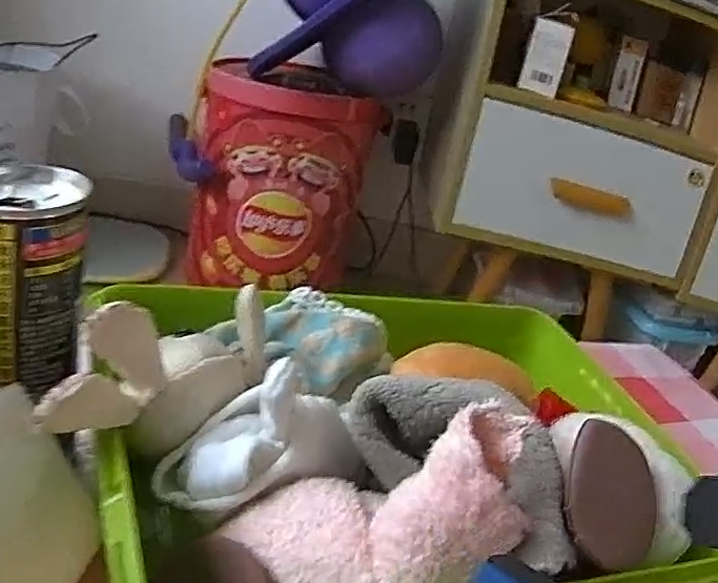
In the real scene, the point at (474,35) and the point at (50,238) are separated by 88.4 centimeters, point to point.
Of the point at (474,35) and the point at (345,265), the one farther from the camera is the point at (345,265).
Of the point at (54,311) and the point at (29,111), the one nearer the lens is the point at (54,311).
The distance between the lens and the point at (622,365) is 56.8 centimeters.
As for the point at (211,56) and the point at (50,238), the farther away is the point at (211,56).
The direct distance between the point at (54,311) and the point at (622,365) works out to 42.9 centimeters.
